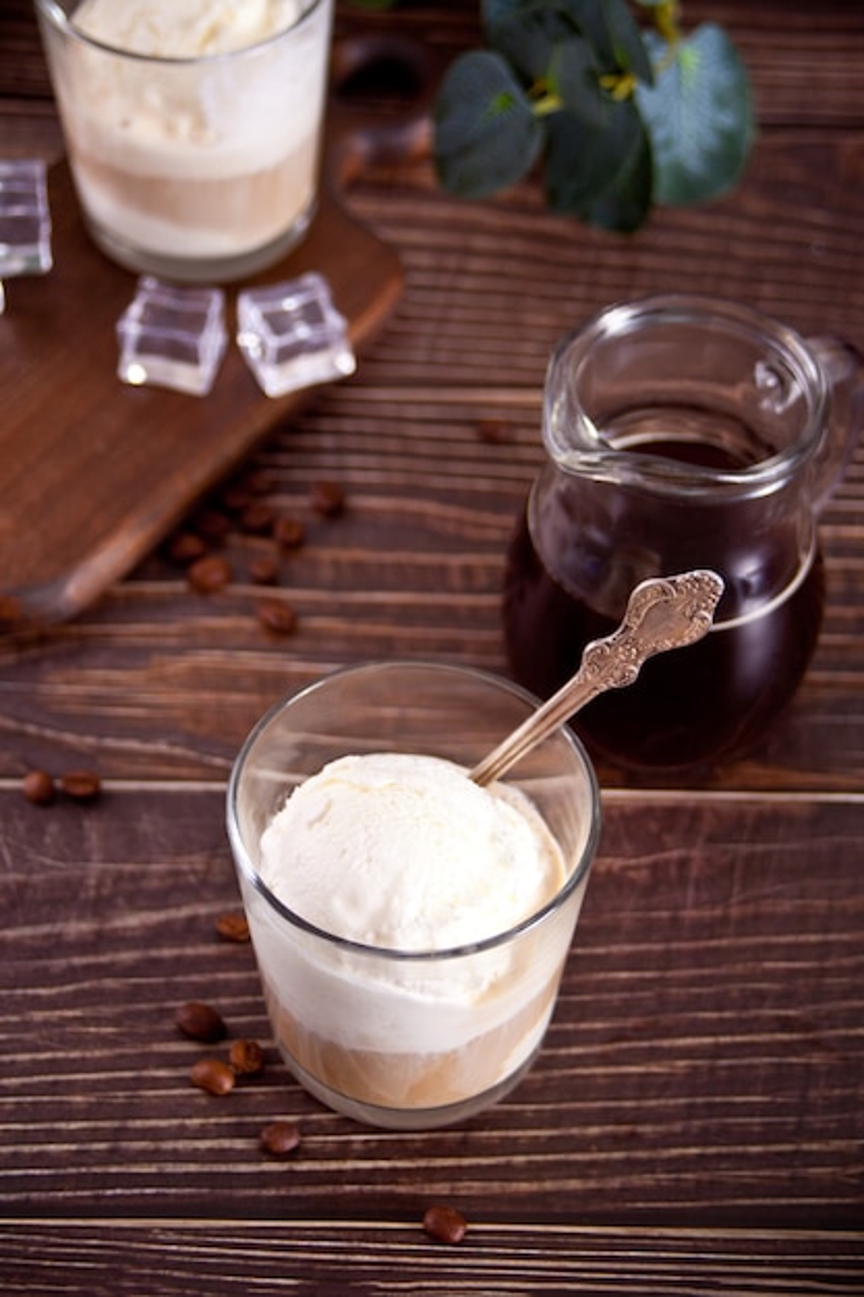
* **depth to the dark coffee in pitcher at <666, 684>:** 0.665m
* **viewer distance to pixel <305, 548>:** 0.764m
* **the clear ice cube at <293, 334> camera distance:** 0.793m
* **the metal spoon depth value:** 0.612m
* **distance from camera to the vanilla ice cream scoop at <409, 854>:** 0.605m
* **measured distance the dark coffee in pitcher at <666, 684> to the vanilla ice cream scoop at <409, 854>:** 0.092m
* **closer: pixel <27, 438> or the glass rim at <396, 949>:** the glass rim at <396, 949>
